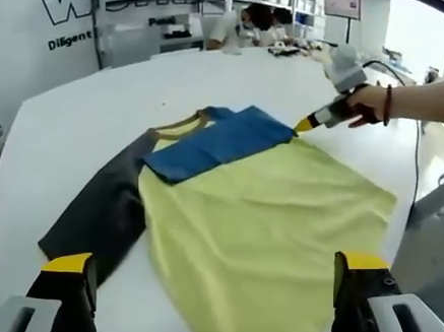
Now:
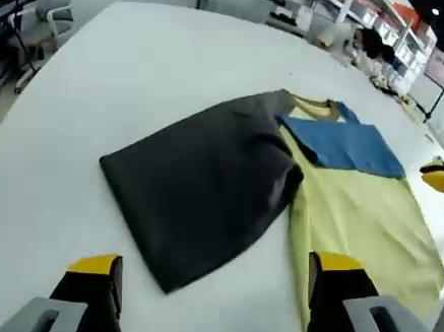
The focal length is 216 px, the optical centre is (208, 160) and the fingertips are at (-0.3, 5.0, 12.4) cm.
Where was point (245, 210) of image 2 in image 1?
[115, 246]
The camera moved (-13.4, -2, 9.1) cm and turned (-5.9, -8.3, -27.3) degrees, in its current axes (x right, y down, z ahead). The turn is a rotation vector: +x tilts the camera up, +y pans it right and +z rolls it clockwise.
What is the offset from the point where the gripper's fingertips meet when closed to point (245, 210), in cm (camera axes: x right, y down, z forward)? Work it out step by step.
In image 1: (115, 246)
Lens distortion: too large to triangulate
Depth by eye ≈ 15.7 cm
Right of the camera = (x − centre x) × depth / focal length = (245 − 208) × 15.7 / 216 = 2.7 cm
Down from the camera = (y − centre y) × depth / focal length = (210 − 160) × 15.7 / 216 = 3.6 cm
From the fingertips = (right, down, depth) − fingertips = (2.7, 3.6, 15.7) − (-0.3, 5.0, 12.4) = (3.0, -1.4, 3.3) cm
Is that point where the fingertips would close? no
